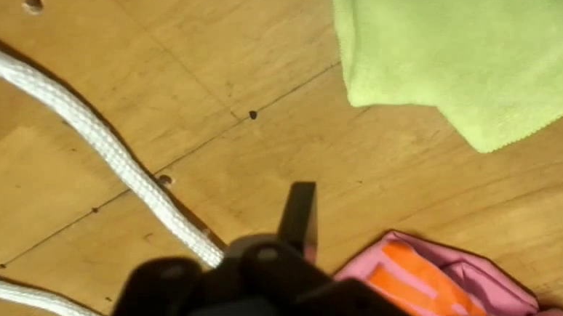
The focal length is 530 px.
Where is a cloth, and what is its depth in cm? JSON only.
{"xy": [444, 282], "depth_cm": 36.8}
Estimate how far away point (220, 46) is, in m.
0.296
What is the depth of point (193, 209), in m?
0.381
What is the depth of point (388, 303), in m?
0.092
